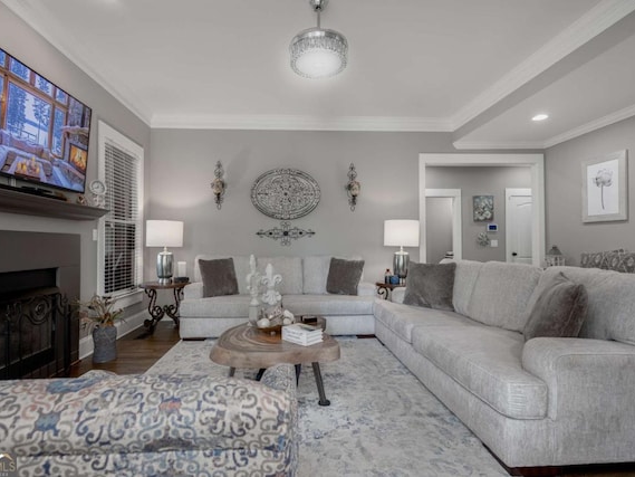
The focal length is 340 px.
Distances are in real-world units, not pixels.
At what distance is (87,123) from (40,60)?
59 centimetres

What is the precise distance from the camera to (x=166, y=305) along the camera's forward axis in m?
4.36

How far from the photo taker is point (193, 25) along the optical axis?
264 cm

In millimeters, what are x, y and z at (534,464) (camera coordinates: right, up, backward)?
(975, -1020, -1601)

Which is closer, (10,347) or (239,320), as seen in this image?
(10,347)

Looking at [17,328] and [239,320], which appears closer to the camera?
[17,328]

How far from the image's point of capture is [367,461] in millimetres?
1692

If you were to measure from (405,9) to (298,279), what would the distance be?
2.92 m

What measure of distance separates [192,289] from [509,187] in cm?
577

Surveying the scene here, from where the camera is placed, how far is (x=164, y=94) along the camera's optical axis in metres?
3.87

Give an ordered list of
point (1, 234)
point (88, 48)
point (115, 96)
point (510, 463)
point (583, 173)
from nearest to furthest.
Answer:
point (510, 463)
point (1, 234)
point (88, 48)
point (115, 96)
point (583, 173)

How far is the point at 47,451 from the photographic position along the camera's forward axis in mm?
598

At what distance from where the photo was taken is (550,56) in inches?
119

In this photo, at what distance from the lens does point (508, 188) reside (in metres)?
6.43

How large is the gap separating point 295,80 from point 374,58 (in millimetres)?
852

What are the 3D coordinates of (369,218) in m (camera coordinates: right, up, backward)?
(0.72, 0.28, -4.81)

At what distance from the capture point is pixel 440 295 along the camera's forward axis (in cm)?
330

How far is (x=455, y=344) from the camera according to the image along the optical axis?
2.14 metres

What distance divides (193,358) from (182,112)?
3103 millimetres

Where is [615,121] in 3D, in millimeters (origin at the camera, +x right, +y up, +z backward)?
(3257, 1285, -3923)

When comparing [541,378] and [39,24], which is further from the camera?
[39,24]

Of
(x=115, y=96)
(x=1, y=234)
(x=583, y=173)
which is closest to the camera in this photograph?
(x=1, y=234)

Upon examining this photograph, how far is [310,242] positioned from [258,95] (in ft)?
6.44
